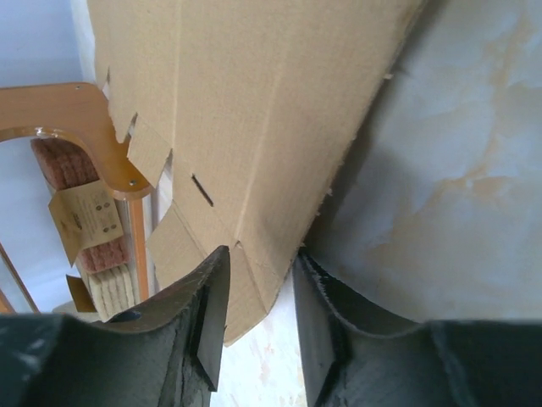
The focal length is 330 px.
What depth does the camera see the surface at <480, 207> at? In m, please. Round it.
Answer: 0.08 metres
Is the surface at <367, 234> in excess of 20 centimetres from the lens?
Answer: No
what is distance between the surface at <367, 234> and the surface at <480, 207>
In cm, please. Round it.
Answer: 4 centimetres
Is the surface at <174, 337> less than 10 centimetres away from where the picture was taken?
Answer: Yes
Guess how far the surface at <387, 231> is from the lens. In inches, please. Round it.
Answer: 4 inches
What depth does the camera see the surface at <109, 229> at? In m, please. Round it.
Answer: 0.38 metres
